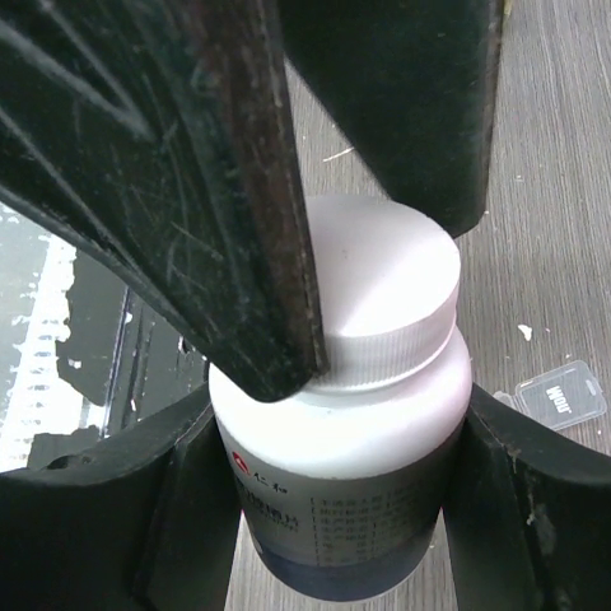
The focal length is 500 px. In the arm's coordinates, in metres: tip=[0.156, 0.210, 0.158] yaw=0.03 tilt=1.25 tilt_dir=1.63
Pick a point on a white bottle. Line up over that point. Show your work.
White bottle: at (344, 463)
Where the gripper would land: (342, 371)
Offset right in the image: about 0.005 m
Offset up in the image: about -0.031 m
Image right, in the arm's axes = (cos(yaw), sin(yaw)) = (cos(0.03), sin(0.03)) = (1.000, 0.030)
Image up, in the arm's axes = (-sin(yaw), cos(yaw)) = (-0.030, 1.000)
Move = offset right * image right + offset up * image up = 0.005 * (1.000, 0.030) + (-0.031) * (-0.030, 1.000) = (0.006, -0.031) m
Target = tip + move = (0.156, 0.210) + (0.006, -0.031) = (0.162, 0.179) m
Distance to move = sqrt(0.006^2 + (-0.031)^2) = 0.032 m
Already lined up (within 0.02 m)? 0.032 >= 0.02, so no
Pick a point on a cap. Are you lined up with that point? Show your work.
Cap: at (388, 266)
Where the gripper would land: (342, 371)
Offset right in the image: about 0.013 m
Offset up in the image: about -0.002 m
Image right, in the arm's axes = (cos(yaw), sin(yaw)) = (cos(0.03), sin(0.03)) = (1.000, 0.030)
Image up, in the arm's axes = (-sin(yaw), cos(yaw)) = (-0.030, 1.000)
Move = offset right * image right + offset up * image up = 0.013 * (1.000, 0.030) + (-0.002) * (-0.030, 1.000) = (0.013, -0.002) m
Target = tip + move = (0.156, 0.210) + (0.013, -0.002) = (0.169, 0.208) m
Distance to move = sqrt(0.013^2 + (-0.002)^2) = 0.013 m
Lined up (within 0.02 m)? 0.013 < 0.02, so yes
